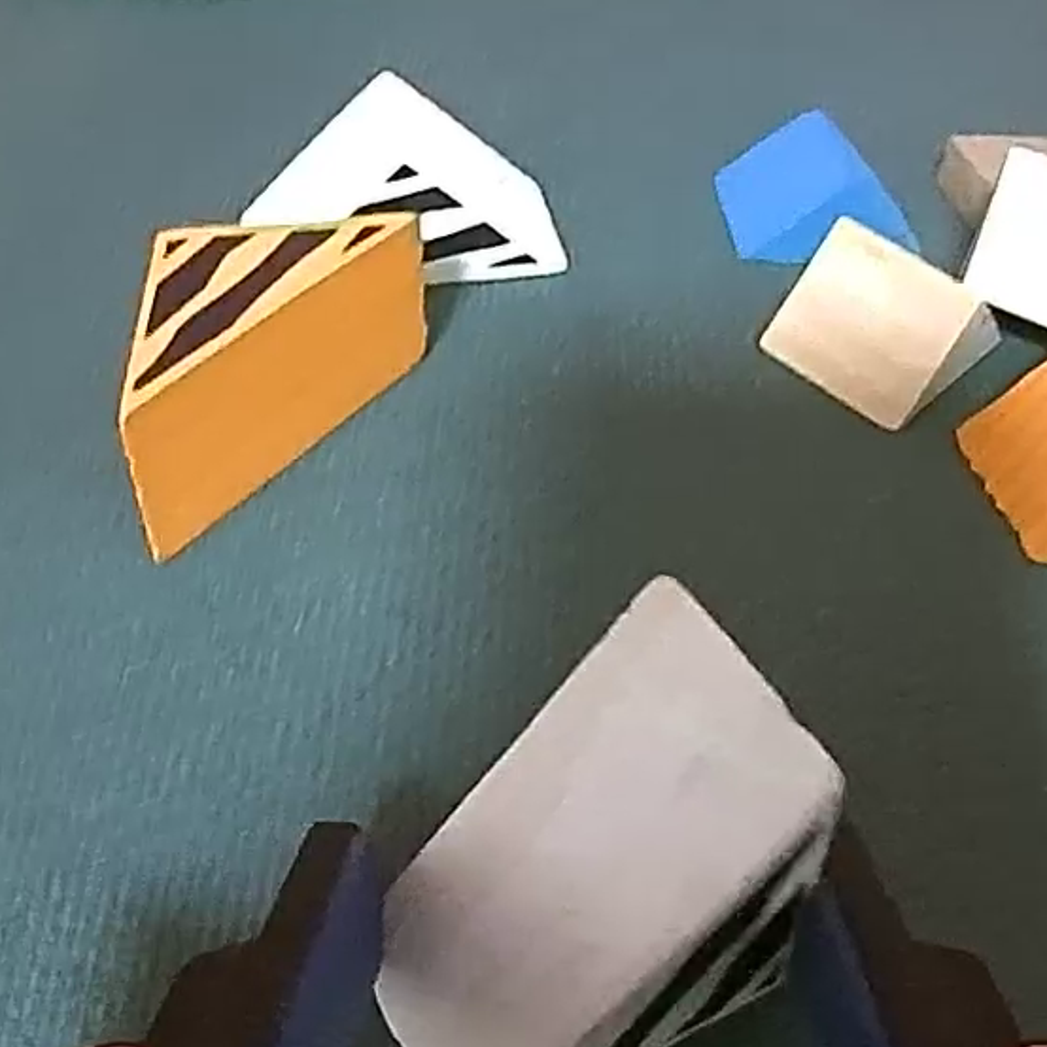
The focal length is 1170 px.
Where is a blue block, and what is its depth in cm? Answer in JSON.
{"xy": [800, 178], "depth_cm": 21.4}
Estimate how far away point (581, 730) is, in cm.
11.2
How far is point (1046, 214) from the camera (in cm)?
18.0
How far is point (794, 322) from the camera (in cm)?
19.6
